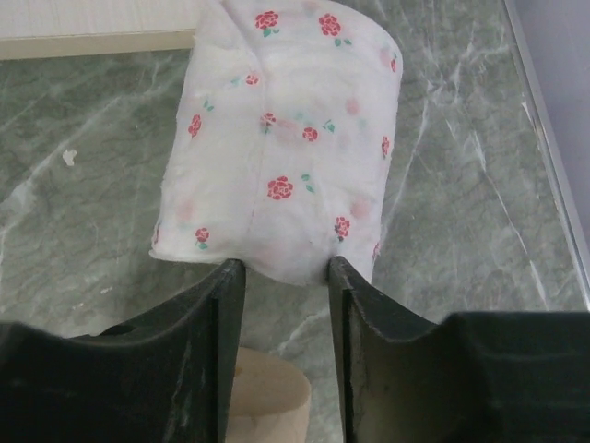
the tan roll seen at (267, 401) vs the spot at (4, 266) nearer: The tan roll seen at (267, 401)
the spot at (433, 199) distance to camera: 27 centimetres
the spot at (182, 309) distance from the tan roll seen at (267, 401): 7 centimetres
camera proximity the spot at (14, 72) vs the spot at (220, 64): The spot at (220, 64)
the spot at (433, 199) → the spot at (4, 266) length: 27 centimetres
